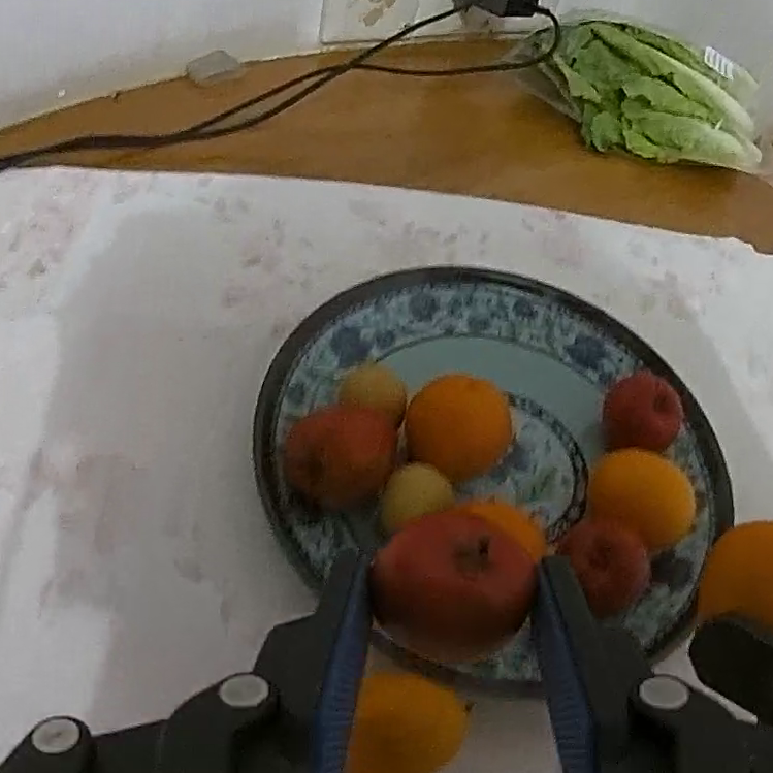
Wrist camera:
Prompt: Adding atmospheric haze in post, where far objects fade toward gray, which of the yellowish fruit near [417, 488] or the red apple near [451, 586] would fade more toward gray?
Response: The yellowish fruit

Prompt: Would the NumPy slice img[:, img.shape[1] // 2:] include the part of the blue-patterned plate near [532, 340]?
Response: Yes

Prompt: Suppose the red apple and the yellowish fruit near [417, 488] were aligned directly in front of the lens, one behind the other. Which would be hidden, the yellowish fruit near [417, 488] or the red apple?
Response: The yellowish fruit

Prompt: If you stood behind the camera looking the way it points, which hand would be on the side of the blue-patterned plate near [532, 340]: right or left?
Response: Right

